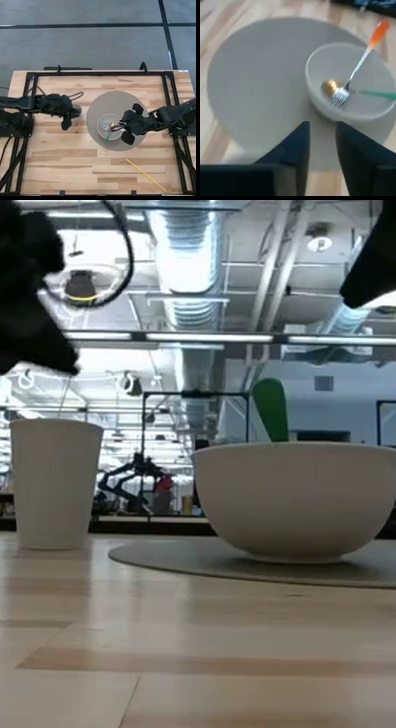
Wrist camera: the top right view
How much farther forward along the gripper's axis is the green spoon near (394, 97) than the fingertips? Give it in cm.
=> 15.8
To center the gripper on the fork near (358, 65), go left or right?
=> right
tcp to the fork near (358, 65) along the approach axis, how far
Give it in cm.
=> 22.6
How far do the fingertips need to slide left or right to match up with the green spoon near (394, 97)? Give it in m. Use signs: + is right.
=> +0.121
